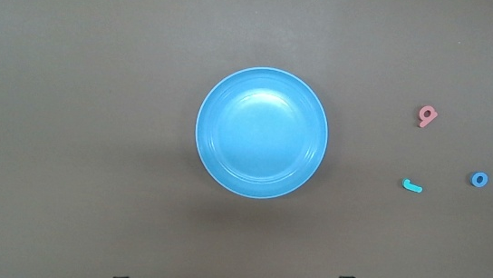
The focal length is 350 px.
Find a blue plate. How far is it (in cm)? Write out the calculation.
Location: (261, 122)
Opposite edges: (196, 132), (327, 132)
Size in pixels = 327 − 196 = 131 px
True size ≈ 19.6 cm
Depth = focal length × true size ÷ size in pixels = 350 × 19.6 ÷ 131 = 52.4 cm
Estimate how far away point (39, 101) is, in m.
0.538
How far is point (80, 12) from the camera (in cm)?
51.7
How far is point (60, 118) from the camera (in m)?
0.542
